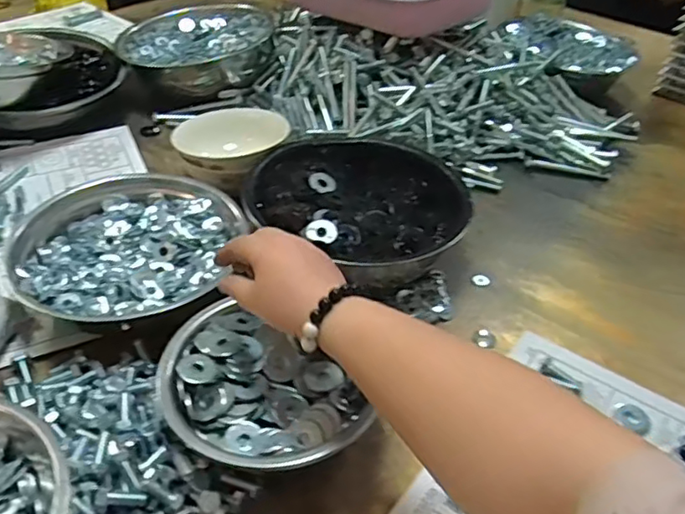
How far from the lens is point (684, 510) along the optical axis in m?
0.234

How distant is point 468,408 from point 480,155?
595 mm

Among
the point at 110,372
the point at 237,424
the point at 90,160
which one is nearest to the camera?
the point at 237,424

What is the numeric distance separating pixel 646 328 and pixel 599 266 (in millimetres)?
107

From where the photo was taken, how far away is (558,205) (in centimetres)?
80.8

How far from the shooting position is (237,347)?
0.489 metres

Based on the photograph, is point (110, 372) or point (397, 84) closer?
point (110, 372)

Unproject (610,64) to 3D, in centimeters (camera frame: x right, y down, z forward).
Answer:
(46.9, -33.9, 106.6)

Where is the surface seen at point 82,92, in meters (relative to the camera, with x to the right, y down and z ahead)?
(-0.357, -0.226, 0.815)

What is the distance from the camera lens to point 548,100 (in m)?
0.947

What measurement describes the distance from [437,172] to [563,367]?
0.849 ft

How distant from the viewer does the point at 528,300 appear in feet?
2.163

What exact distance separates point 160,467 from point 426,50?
70.5 centimetres

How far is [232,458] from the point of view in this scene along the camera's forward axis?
41.7cm

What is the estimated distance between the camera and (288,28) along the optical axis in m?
0.991

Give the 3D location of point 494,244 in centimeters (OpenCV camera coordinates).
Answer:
(18.4, -1.5, 73.6)

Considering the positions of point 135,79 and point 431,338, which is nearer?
point 431,338

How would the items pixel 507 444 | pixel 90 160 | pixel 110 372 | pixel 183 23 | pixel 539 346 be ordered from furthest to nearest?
pixel 183 23
pixel 90 160
pixel 539 346
pixel 110 372
pixel 507 444

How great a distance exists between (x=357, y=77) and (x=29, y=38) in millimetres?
469

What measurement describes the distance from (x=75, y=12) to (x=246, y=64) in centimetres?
50.1

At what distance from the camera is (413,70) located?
82.7 cm

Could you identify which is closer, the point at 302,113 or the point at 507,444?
the point at 507,444

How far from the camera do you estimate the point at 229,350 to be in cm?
48.6
